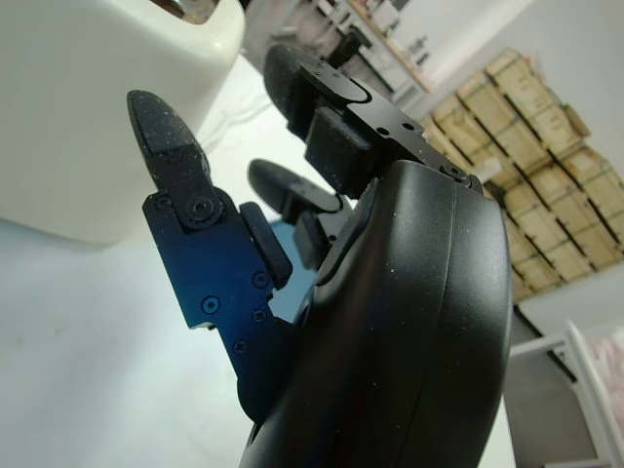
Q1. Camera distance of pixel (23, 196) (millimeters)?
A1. 147 mm.

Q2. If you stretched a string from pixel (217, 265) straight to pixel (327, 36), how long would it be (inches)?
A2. 85.1 in.

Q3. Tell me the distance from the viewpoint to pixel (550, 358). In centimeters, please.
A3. 233.4 cm.

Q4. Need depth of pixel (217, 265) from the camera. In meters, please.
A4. 0.071 m.

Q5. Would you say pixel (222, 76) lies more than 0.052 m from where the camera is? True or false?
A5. True.

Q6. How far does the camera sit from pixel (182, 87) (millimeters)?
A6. 121 mm.

